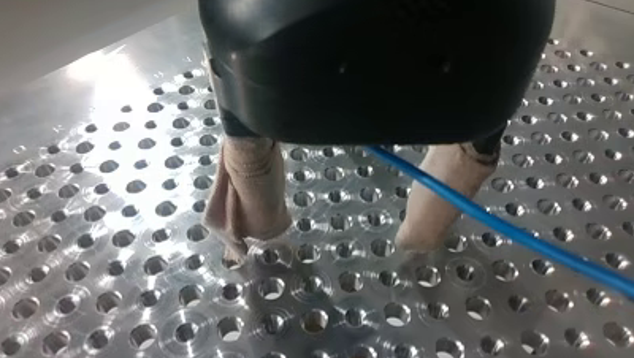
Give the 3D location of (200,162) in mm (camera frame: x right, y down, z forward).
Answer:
(-53, -8, 221)

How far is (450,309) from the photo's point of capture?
164mm

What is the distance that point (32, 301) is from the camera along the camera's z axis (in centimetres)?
17.0

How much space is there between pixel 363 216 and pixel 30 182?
14.5cm

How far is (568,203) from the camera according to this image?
19.8 cm

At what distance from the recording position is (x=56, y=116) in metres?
0.24

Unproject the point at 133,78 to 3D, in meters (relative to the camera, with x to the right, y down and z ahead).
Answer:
(-0.101, -0.055, 0.269)

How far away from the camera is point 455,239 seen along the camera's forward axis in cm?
18.7

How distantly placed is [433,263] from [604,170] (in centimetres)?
9.6

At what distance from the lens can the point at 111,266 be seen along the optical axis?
18.1 cm

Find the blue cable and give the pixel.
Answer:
[538, 244]

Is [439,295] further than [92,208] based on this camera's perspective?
No

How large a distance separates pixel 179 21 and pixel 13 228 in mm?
174

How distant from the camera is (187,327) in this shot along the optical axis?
16.2 cm

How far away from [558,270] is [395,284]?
60mm

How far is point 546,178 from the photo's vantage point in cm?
20.9

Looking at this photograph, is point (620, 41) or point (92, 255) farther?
point (620, 41)

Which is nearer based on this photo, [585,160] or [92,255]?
[92,255]
